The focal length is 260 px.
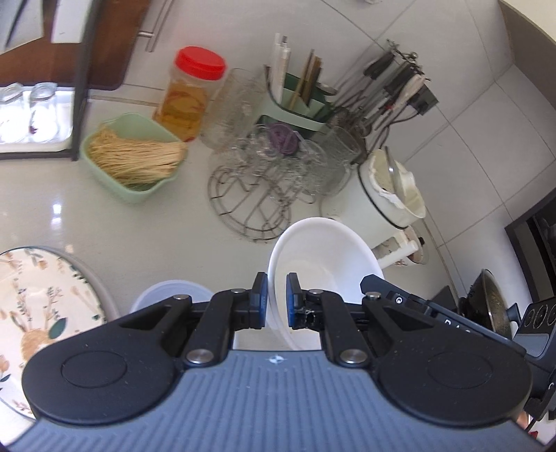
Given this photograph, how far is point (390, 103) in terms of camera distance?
0.523m

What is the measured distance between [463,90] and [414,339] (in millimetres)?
1040

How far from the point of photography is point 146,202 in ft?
1.171

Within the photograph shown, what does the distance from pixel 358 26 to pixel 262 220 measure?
0.462 metres

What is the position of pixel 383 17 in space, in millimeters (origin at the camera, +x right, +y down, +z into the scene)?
(232, -444, 411)

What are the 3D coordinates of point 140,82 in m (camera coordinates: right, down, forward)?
(-0.264, -0.263, 0.402)

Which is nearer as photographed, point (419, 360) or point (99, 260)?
point (419, 360)

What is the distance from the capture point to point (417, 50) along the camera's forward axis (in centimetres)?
51.3

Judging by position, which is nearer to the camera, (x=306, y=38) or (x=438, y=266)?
(x=306, y=38)

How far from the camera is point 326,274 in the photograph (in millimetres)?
215

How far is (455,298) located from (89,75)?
1.236 m

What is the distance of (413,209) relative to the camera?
0.530 m

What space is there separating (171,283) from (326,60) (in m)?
0.534

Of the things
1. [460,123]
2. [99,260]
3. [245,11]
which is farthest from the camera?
[460,123]

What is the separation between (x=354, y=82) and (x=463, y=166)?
2.156 feet

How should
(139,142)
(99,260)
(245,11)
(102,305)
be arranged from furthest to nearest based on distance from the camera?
(245,11), (139,142), (99,260), (102,305)

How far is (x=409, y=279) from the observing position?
668 mm

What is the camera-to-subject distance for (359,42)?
0.471 m

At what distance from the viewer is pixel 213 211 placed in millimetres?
420

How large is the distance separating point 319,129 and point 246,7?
297 mm

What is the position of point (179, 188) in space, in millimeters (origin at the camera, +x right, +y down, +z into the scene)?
(-160, -50, 404)

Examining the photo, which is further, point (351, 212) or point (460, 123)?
point (460, 123)

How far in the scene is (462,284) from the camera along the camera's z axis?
834 mm
